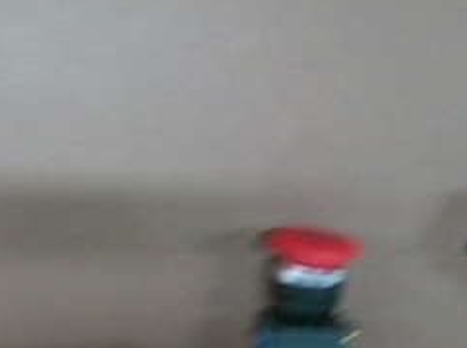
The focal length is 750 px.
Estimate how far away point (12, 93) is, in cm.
32.2
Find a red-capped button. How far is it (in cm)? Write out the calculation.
Position in the image: (303, 246)
Edge pixels: (262, 241), (358, 255)
Size in the image = √((358 − 262)² + (255 − 241)²) = 97 px
True size ≈ 4.0 cm
Depth = focal length × true size ÷ size in the image = 750 × 4.0 ÷ 97 = 30.9 cm
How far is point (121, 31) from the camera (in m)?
0.32
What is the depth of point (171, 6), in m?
0.32
